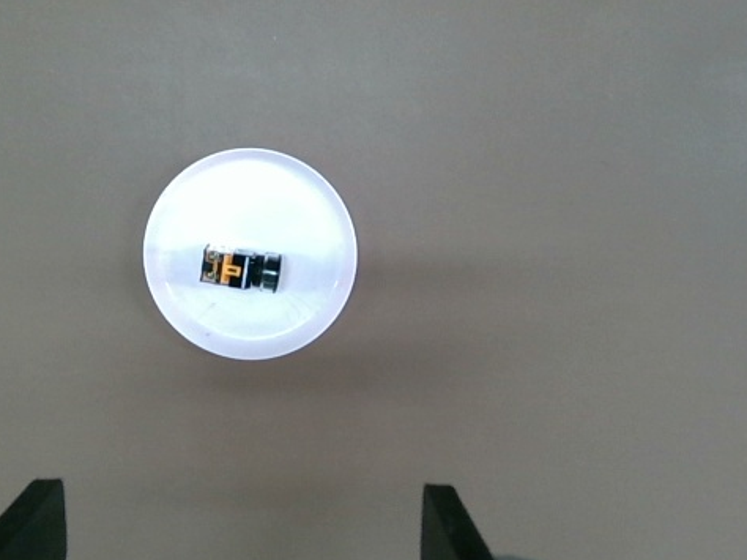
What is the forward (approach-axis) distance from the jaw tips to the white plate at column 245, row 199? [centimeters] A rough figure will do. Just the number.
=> 38
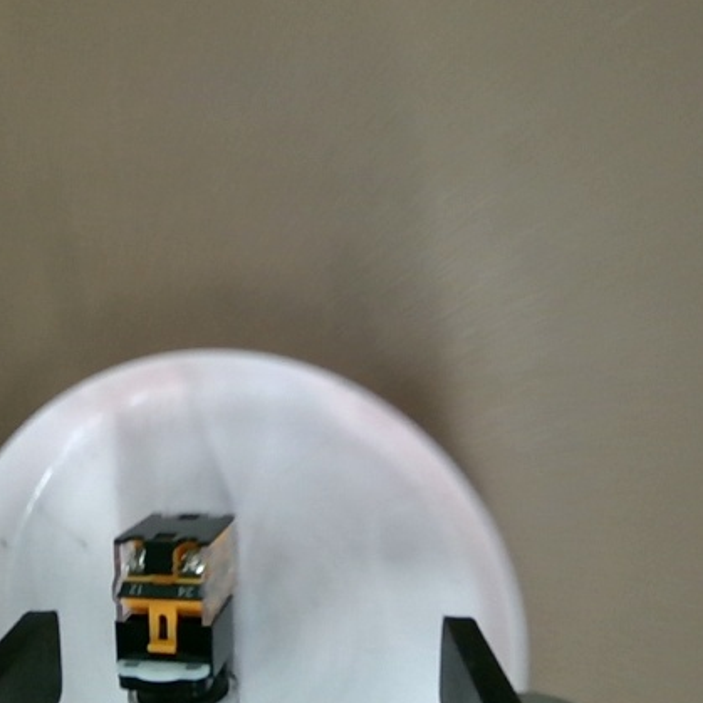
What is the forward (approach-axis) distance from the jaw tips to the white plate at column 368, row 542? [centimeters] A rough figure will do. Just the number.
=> 4
